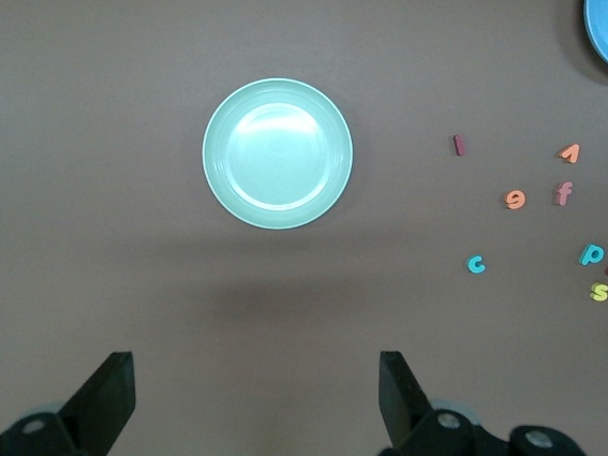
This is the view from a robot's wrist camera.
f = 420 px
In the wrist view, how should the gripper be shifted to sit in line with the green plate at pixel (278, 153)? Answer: 0.1 cm to the right and 9.3 cm up, then it's aligned.
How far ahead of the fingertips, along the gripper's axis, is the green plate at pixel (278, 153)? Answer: That'd be 41.1 cm.
